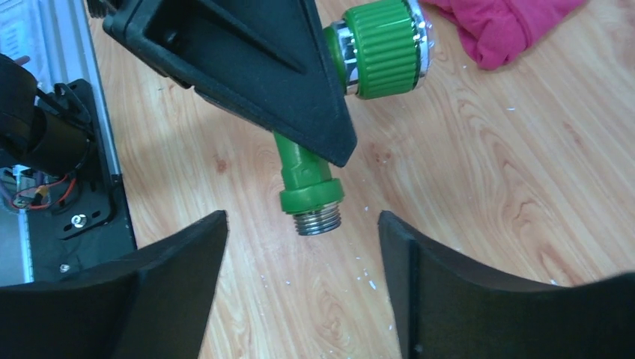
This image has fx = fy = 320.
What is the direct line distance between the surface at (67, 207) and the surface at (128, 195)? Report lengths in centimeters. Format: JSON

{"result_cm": 6.9}

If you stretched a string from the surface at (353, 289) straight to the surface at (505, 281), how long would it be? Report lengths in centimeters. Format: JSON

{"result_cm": 23.6}

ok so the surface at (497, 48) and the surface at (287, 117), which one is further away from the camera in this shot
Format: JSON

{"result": "surface at (497, 48)"}

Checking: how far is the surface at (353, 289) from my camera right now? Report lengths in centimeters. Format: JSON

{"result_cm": 29.2}

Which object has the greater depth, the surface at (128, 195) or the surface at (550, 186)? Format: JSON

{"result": "surface at (128, 195)"}

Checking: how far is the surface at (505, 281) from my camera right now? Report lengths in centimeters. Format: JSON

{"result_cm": 7.0}

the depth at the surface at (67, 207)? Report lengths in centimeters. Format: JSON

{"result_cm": 35.7}

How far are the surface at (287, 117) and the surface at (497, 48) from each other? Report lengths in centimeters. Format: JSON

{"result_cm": 28.6}

